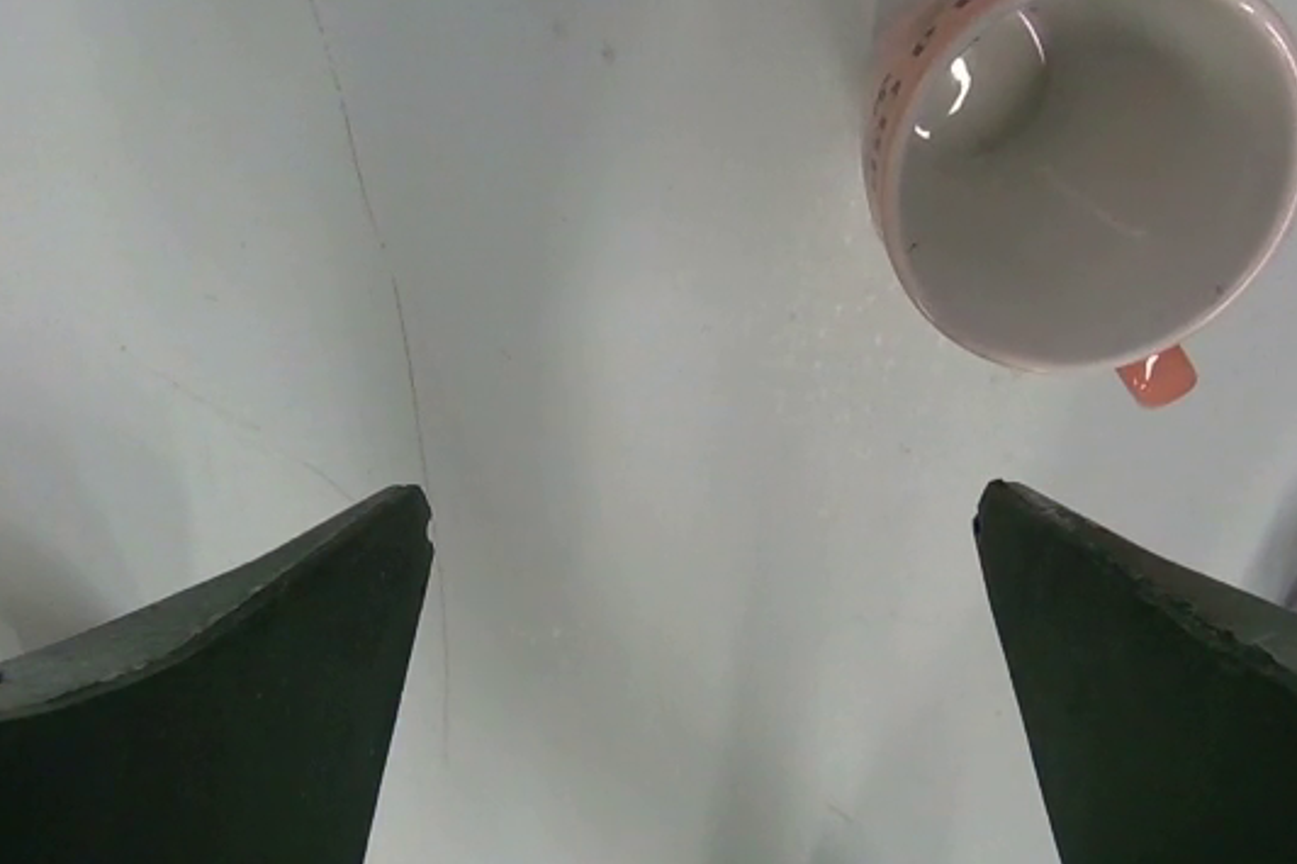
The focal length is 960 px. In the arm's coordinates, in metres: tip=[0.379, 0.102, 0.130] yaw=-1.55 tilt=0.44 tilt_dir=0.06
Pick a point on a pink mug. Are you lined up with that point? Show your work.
Pink mug: pixel (1088, 156)
Where the gripper would land: (703, 253)
Offset right in the picture: about 0.083 m
Offset up in the picture: about 0.034 m
Picture right, in the arm's axes = (cos(yaw), sin(yaw)) = (cos(-1.55), sin(-1.55)) = (0.021, -1.000)
Picture up, in the arm's axes = (-sin(yaw), cos(yaw)) = (1.000, 0.021)
Move = offset right * picture right + offset up * picture up = 0.083 * (0.021, -1.000) + 0.034 * (1.000, 0.021) = (0.036, -0.082) m
New position = tip + move = (0.379, 0.102) + (0.036, -0.082) = (0.415, 0.020) m
Length of the move = sqrt(0.036^2 + (-0.082)^2) = 0.090 m
Lined up (within 0.02 m)? 0.090 >= 0.02, so no
